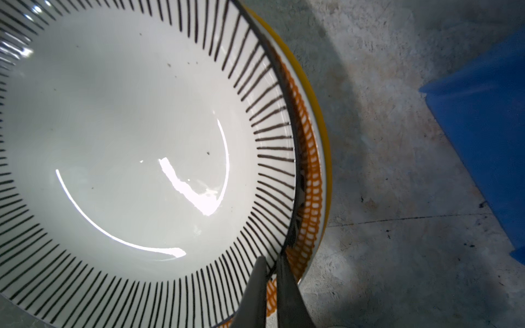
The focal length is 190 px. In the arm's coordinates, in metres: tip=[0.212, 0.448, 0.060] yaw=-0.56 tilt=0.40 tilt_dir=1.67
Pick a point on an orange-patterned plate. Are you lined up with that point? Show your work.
Orange-patterned plate: pixel (311, 175)
Where the gripper would land: (284, 220)
Gap right in the image ≈ 0.020 m
Gap up in the image ≈ 0.045 m
Image right, in the arm's axes = (cos(yaw), sin(yaw)) = (cos(-0.56), sin(-0.56)) = (0.847, -0.531)
Image up, in the arm's axes = (-sin(yaw), cos(yaw)) = (0.531, 0.847)
Move = gap right × image right + gap up × image up = 0.020 × (0.847, -0.531) + 0.045 × (0.531, 0.847) = (0.041, 0.027) m
Goal = tip + move = (0.212, 0.448) + (0.041, 0.027) = (0.253, 0.475) m
Distance to move = √(0.041² + 0.027²) = 0.049 m
Lined up (within 0.02 m)? 0.049 ≥ 0.02, so no
